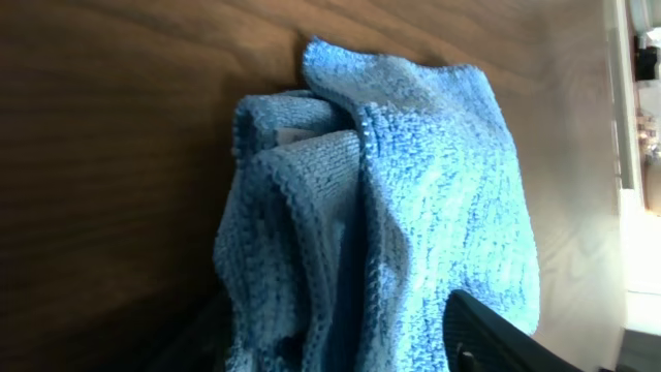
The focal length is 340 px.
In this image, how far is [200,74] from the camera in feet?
0.321

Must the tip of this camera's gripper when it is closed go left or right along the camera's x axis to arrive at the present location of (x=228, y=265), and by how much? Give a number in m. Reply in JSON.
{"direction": "left", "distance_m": 0.023}

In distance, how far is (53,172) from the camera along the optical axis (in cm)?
7.4

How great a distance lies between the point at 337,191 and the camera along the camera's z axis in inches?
3.07

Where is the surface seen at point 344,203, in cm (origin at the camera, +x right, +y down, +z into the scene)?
(0.3, 0.4, 8.0)

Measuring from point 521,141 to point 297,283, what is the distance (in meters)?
0.276

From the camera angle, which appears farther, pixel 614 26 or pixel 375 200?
pixel 614 26

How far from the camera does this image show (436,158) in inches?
4.09

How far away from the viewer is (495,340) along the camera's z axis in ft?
0.218

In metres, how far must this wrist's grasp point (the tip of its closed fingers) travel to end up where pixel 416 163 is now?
0.048

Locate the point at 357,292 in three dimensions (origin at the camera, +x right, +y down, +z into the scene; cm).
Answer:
(0.6, 2.7, 8.5)

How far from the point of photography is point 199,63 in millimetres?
98

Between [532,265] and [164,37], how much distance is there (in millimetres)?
169

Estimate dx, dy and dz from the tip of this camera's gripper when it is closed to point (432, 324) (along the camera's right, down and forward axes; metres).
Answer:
(0.034, 0.012, 0.016)

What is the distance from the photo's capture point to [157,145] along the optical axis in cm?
8.9

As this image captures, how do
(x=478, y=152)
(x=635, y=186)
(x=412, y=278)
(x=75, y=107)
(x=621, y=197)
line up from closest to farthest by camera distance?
(x=75, y=107), (x=412, y=278), (x=478, y=152), (x=621, y=197), (x=635, y=186)

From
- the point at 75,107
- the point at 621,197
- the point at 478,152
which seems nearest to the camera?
the point at 75,107

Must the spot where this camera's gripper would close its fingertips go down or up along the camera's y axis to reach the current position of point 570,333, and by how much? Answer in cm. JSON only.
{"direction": "down", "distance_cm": 13.2}

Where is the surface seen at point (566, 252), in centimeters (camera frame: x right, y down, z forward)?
(26.4, 7.5, 37.7)

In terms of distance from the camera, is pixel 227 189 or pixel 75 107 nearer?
pixel 75 107

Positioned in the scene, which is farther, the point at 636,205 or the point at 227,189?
the point at 636,205

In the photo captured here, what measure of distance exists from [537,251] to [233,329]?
0.306m

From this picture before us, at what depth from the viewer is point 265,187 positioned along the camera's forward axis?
0.230ft

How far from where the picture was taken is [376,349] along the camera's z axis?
84 mm

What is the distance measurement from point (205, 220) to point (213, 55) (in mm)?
50

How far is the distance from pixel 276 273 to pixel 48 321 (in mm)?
50

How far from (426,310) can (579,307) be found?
1.396 feet
